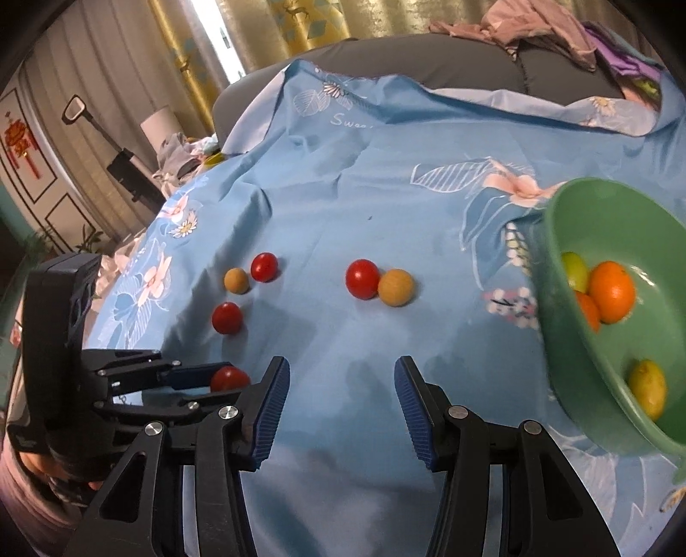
I'm curious how wide the yellow-green fruit at (396,285) is. (Unit: inches) About 1.0 inches
I want to know how far the yellow-green fruit at (396,285) is from the camera. (Unit: inches) About 7.2 inches
